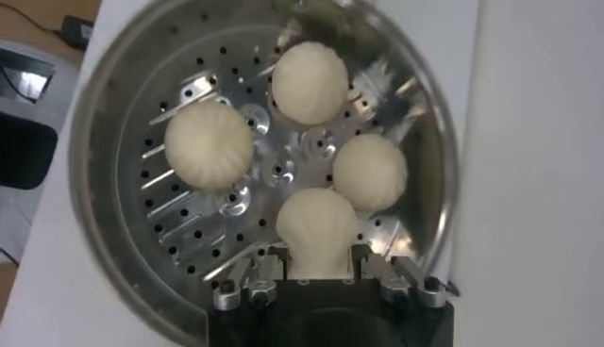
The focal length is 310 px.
**Question:** farther from camera: the point at x=323, y=137 than the perforated tray at pixel x=190, y=226? True or false?
**Answer:** true

**Question:** Which sits further from the lens, the point at x=73, y=65 or the point at x=173, y=112?
**Answer:** point at x=73, y=65

**Question:** What is the depth value of the point at x=472, y=101 in cm? Round it. Leave out the unit.
**Answer:** 50

**Question:** What is the distance between the camera and the point at x=95, y=305 in cm? Round it. Leave out the unit.
**Answer:** 38

**Question:** Which is the more faraway one, the point at x=231, y=56 or the point at x=531, y=307?
**Answer:** point at x=531, y=307

**Question:** Tell me the distance between the perforated tray at pixel x=190, y=226 and the point at x=472, y=101. Use cm. Round it. Leave out the unit.
**Answer:** 47

**Question:** From the point at x=95, y=305, how far is the point at x=231, y=56 in cm? Round it. Leave out the unit.
**Answer:** 34

**Question:** Please estimate how far the point at x=73, y=65 lies from the point at x=173, y=112. Use cm. Round it. Leave out the unit.
**Answer:** 86

